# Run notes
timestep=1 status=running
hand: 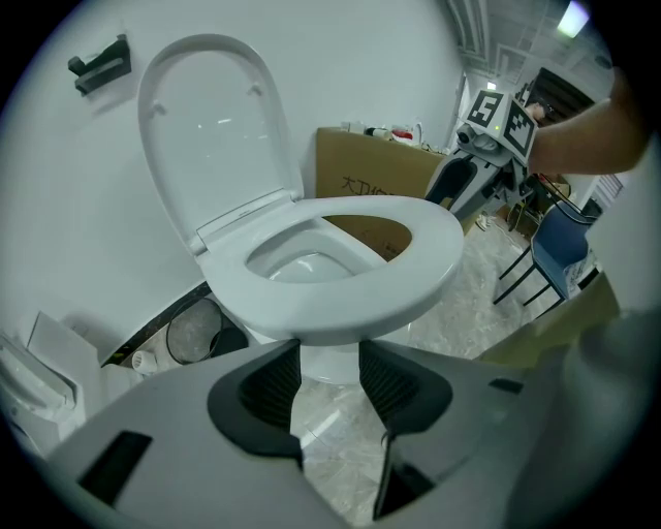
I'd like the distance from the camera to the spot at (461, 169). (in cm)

around 18.2 cm

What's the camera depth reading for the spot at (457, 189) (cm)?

around 20.8 cm

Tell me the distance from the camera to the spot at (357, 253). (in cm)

around 38.8 cm

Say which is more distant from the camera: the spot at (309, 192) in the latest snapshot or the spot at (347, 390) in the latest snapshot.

the spot at (309, 192) in the latest snapshot

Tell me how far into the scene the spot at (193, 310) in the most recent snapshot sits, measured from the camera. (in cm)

around 69.7 cm

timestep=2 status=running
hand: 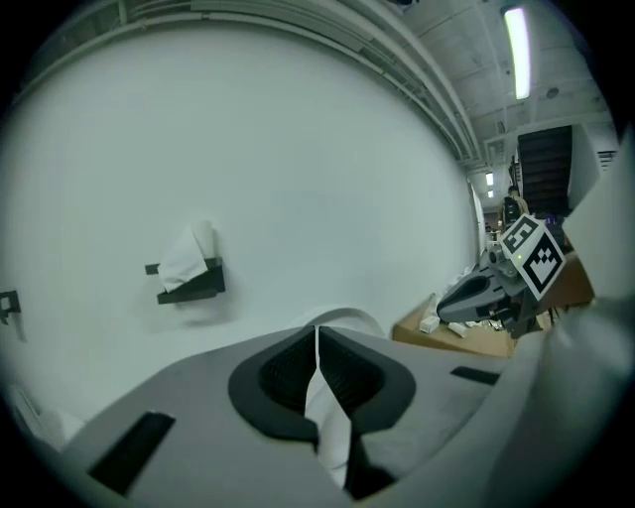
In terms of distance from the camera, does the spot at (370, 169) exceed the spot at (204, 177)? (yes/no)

yes

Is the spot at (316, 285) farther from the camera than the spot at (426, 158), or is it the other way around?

the spot at (426, 158)

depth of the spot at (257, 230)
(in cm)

around 42.3 cm

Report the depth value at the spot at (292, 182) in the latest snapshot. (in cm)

around 46.9 cm

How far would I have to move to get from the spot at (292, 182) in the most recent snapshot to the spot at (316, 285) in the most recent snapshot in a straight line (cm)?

around 36.1 cm

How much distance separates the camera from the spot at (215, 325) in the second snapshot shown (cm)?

around 36.3 cm

